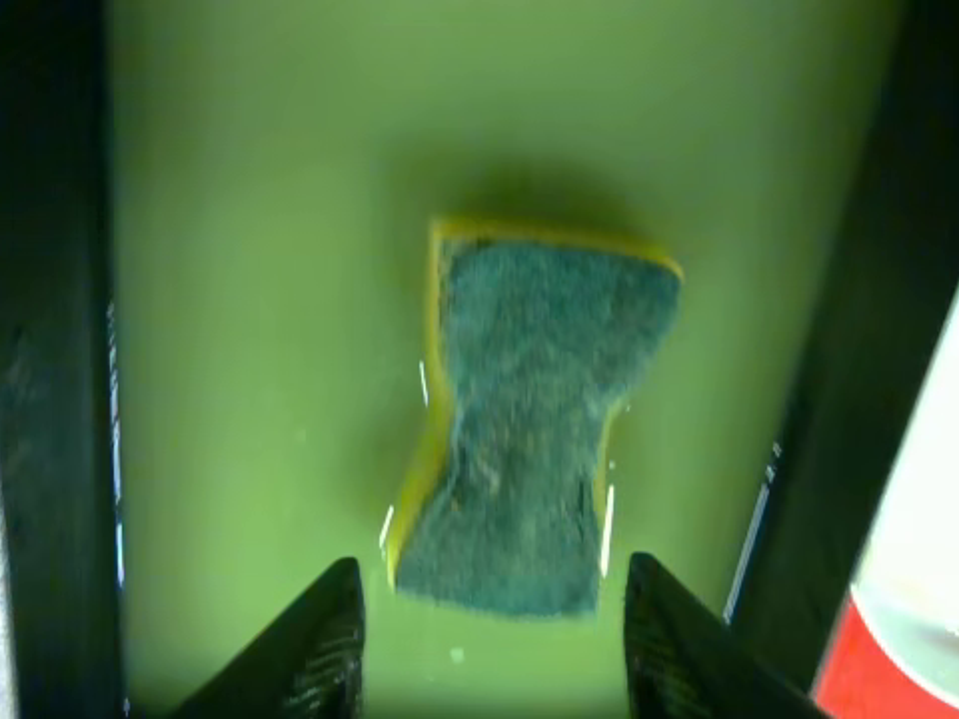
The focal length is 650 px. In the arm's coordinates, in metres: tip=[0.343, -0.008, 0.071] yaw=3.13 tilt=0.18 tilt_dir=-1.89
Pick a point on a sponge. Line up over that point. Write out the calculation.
Sponge: pixel (548, 300)
Spot straight below the gripper: (482, 443)
Error right in the image ≈ 0.014 m
Error up in the image ≈ 0.033 m
Image right, in the arm's axes = (cos(yaw), sin(yaw)) = (cos(3.13), sin(3.13)) = (-1.000, 0.012)
Image up, in the arm's axes = (-sin(yaw), cos(yaw)) = (-0.012, -1.000)
Move = error right × image right + error up × image up = 0.014 × (-1.000, 0.012) + 0.033 × (-0.012, -1.000) = (-0.014, -0.033) m
Goal = tip + move = (0.343, -0.008) + (-0.014, -0.033) = (0.329, -0.041) m
Length of the move = √((-0.014)² + (-0.033)²) = 0.036 m
Lined up already (within 0.02 m)? 0.036 ≥ 0.02, so no
